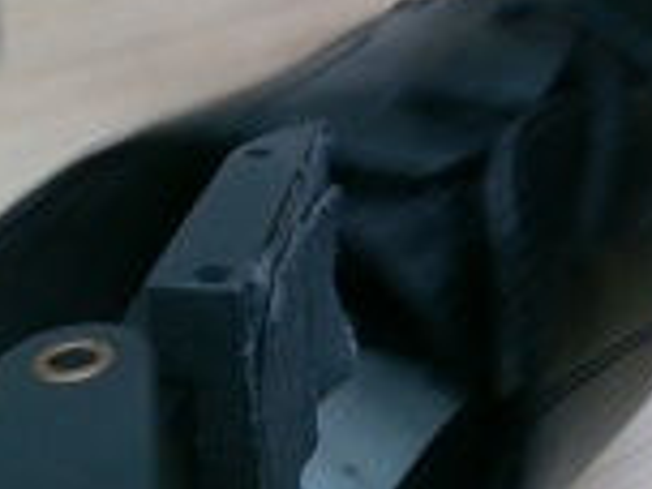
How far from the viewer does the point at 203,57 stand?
0.800ft

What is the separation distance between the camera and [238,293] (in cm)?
7.4

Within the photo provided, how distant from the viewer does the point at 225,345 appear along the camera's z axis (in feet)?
0.246

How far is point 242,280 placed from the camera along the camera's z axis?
2.95 inches

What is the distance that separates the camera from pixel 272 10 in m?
0.250

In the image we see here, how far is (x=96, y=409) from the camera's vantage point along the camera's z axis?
0.228ft

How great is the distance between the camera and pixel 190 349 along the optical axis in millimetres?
76

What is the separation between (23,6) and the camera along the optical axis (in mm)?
250
